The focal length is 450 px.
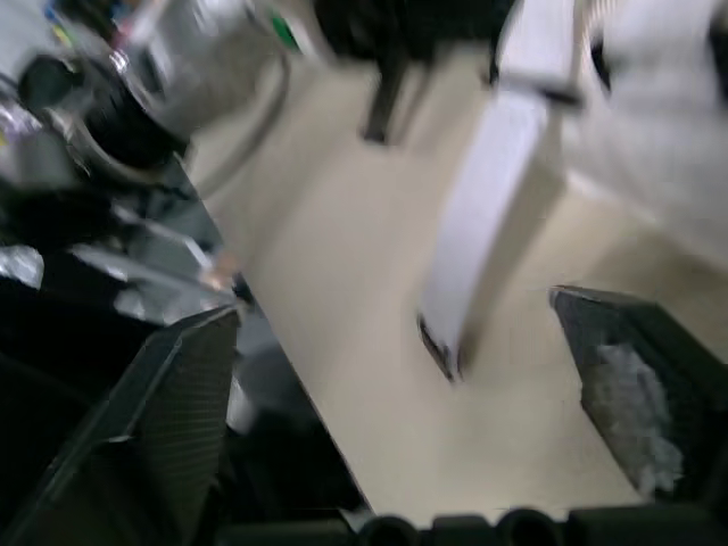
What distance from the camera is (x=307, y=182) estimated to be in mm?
291

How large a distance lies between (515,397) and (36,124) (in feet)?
1.072

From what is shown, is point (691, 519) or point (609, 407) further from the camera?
point (609, 407)

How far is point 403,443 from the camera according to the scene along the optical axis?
0.174 metres

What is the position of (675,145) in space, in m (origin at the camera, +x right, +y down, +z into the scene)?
(0.079, -0.033, 0.111)

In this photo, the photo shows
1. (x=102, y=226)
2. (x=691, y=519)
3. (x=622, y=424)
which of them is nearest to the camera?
(x=691, y=519)

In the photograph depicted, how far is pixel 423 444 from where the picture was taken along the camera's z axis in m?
0.167

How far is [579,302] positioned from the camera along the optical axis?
0.091m

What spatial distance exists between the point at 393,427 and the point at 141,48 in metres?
0.244

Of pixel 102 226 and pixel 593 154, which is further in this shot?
pixel 102 226

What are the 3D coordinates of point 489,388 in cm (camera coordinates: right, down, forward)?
(4.4, 4.1, 15.8)

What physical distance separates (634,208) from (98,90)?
0.969ft

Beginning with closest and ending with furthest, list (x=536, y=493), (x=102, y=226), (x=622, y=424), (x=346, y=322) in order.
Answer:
(x=622, y=424)
(x=536, y=493)
(x=346, y=322)
(x=102, y=226)

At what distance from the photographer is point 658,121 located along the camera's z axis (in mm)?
111

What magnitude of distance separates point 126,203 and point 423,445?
26.5 cm

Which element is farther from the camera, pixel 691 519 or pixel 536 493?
pixel 536 493

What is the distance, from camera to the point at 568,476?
13.3 cm

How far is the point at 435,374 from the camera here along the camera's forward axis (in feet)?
0.574

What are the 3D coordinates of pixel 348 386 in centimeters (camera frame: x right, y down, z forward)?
(-0.8, 5.2, 20.4)

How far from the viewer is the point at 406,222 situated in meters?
0.216

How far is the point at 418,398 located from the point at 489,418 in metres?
0.031

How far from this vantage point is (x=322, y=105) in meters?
0.314
